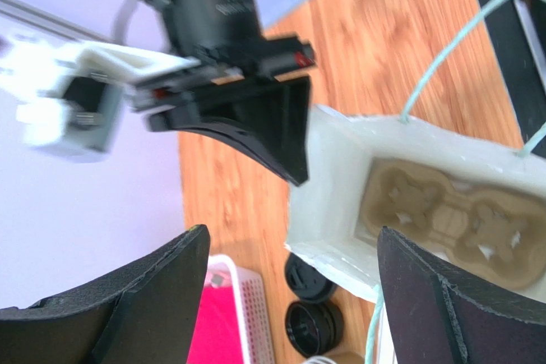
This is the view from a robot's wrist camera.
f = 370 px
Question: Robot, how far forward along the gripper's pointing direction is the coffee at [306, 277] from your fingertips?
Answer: Approximately 6.1 in

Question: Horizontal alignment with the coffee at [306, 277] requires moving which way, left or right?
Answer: Right

